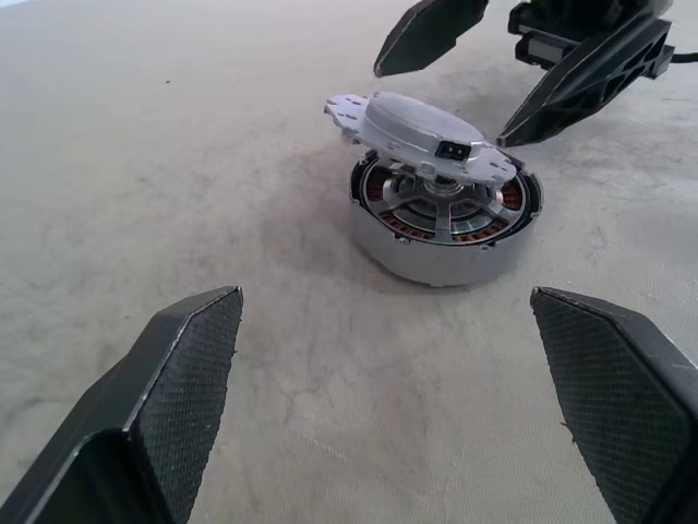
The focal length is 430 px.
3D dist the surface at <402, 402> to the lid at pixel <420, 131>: 10cm
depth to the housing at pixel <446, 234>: 18cm
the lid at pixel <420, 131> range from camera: 17cm
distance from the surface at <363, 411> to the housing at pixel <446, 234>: 8cm
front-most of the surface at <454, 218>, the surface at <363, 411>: The surface at <363, 411>
